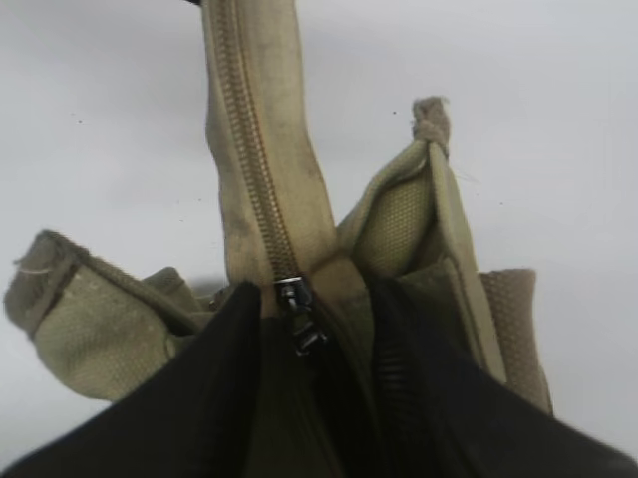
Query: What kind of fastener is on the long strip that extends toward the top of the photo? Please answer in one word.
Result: Zipper
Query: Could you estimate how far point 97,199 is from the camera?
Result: ~29.5 centimeters
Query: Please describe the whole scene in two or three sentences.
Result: An olive-green fabric item, which resembles a bag or pouch, rests on a plain pale surface. A zipper with a shiny metal slider runs along a long fabric strip toward the top, and folded pieces of fabric stick out on both sides. Dark, blurred shapes that appear to be gripper fingers are visible in the lower part of the view.
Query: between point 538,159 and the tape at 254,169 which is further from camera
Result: point 538,159
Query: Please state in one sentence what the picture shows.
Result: The picture shows a close view of an olive-green fabric item with a metal zipper on a pale surface, with dark, blurred gripper fingers in the foreground.
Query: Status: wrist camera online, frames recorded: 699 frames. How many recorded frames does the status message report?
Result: The status message reports 699 frames.
